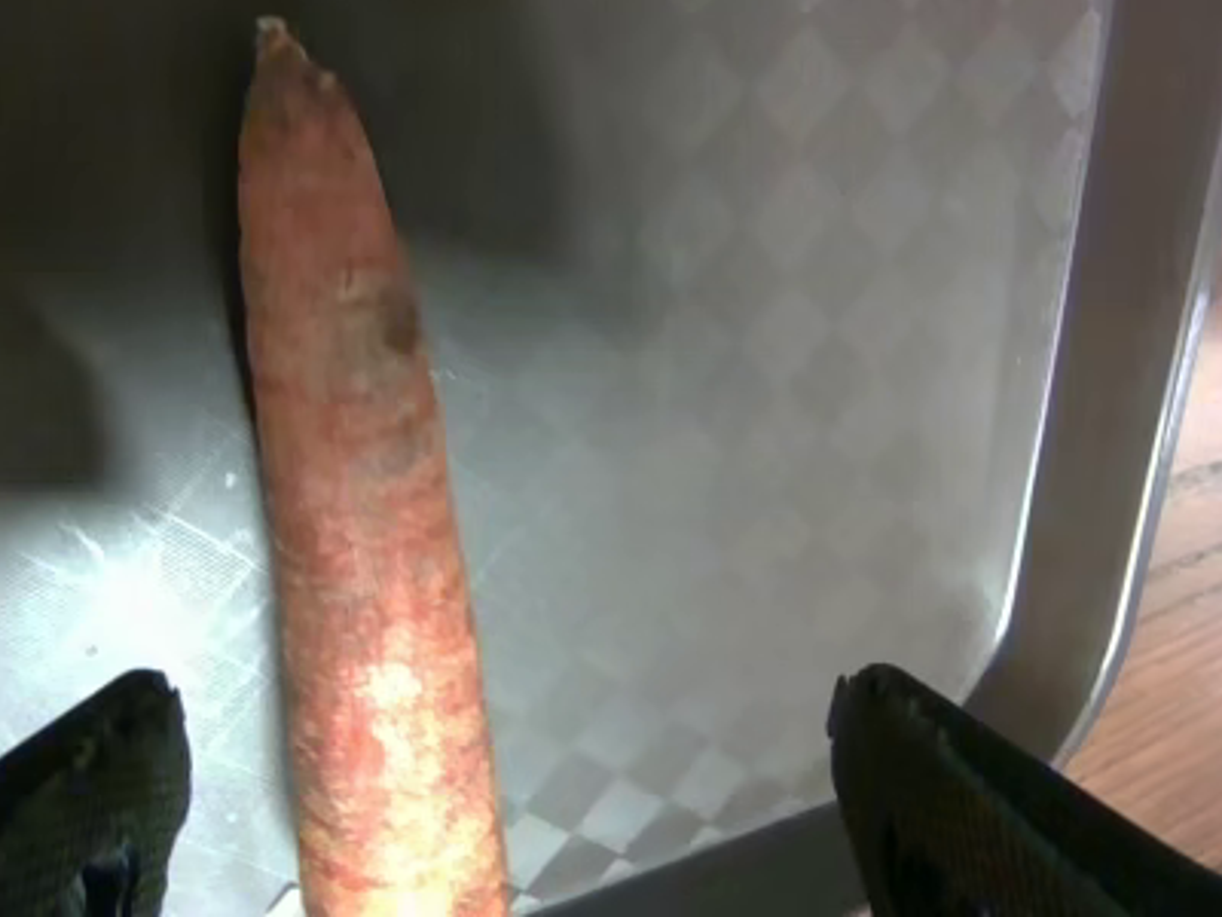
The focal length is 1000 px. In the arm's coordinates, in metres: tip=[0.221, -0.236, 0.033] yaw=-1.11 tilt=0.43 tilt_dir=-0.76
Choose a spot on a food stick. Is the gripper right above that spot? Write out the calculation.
Food stick: at (358, 490)
Where the gripper would land: (428, 620)
Error right in the image ≈ -0.007 m
Error up in the image ≈ 0.017 m
Image right, in the arm's axes = (cos(yaw), sin(yaw)) = (cos(-1.11), sin(-1.11)) = (0.445, -0.896)
Image up, in the arm's axes = (-sin(yaw), cos(yaw)) = (0.896, 0.445)
Move = error right * image right + error up * image up = -0.007 * (0.445, -0.896) + 0.017 * (0.896, 0.445) = (0.012, 0.014) m
Goal = tip + move = (0.221, -0.236) + (0.012, 0.014) = (0.233, -0.222) m
Length of the move = sqrt(0.012^2 + 0.014^2) = 0.018 m
Lined up (within 0.02 m)? 0.018 < 0.02, so yes
